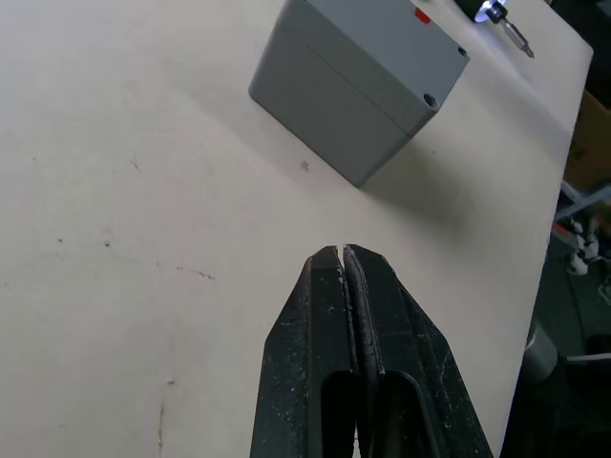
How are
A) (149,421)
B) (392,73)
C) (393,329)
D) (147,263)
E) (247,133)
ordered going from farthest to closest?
(247,133)
(392,73)
(147,263)
(149,421)
(393,329)

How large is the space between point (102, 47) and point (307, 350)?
6.45 inches

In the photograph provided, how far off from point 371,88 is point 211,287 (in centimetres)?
10.4

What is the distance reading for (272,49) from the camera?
0.166m

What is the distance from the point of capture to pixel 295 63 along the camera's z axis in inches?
6.54

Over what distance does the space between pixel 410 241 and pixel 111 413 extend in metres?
0.146

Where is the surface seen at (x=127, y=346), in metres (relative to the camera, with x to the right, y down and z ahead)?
(-0.054, 0.036, 0.113)

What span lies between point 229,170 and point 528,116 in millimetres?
296

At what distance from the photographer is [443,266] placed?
0.194 meters

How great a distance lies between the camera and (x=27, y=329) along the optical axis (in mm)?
104

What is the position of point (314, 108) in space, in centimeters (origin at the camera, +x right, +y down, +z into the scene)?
(0.4, -5.6, 17.6)

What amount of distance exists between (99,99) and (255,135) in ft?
0.215

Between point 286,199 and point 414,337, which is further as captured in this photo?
point 286,199

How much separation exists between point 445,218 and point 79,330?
0.182 metres

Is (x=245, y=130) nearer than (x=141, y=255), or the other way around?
(x=141, y=255)

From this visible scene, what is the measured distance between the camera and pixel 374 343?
6.2 cm

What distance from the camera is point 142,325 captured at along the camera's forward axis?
11.8 centimetres

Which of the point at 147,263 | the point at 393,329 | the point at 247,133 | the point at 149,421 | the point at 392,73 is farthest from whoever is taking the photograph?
the point at 247,133

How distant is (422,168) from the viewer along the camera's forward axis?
0.223 meters

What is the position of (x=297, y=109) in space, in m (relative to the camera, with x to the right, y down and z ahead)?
(-0.004, -0.057, 0.181)

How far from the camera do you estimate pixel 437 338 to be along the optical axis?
0.067 meters

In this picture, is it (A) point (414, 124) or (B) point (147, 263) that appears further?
(A) point (414, 124)

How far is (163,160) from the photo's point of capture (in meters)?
0.150
